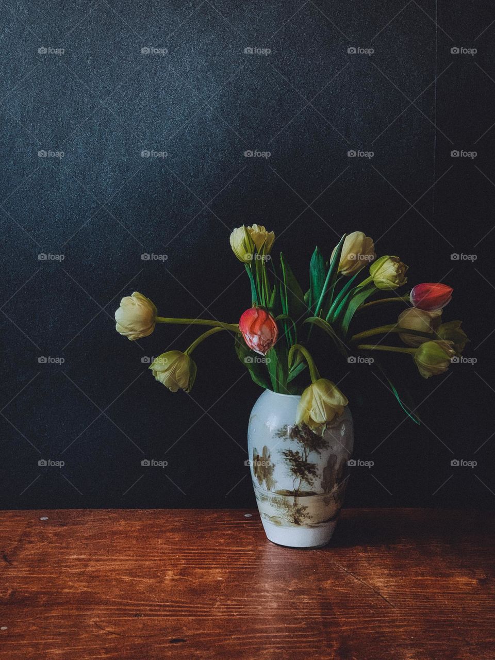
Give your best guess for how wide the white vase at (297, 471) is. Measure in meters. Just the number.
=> 0.13
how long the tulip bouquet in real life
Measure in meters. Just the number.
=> 0.45
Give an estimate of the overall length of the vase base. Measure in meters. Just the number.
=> 0.09
